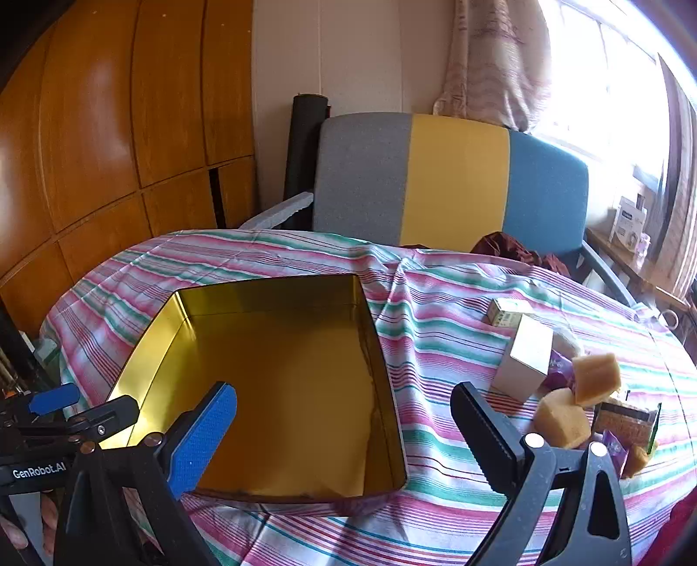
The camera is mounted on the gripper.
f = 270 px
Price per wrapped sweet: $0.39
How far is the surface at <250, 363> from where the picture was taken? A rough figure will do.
298mm

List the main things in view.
Gripper arms, gold tray, striped cloth, white boxes, tan blocks, wrapped snacks, seat back, curtains, window, wooden panels

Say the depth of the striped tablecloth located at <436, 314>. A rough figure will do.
366mm

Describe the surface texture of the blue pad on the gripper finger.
Small raised dots or bumps

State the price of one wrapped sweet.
One wrapped sweet costs $0.39.

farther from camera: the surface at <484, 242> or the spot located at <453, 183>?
the spot located at <453, 183>

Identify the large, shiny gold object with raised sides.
It is an open, empty gold box or tray.

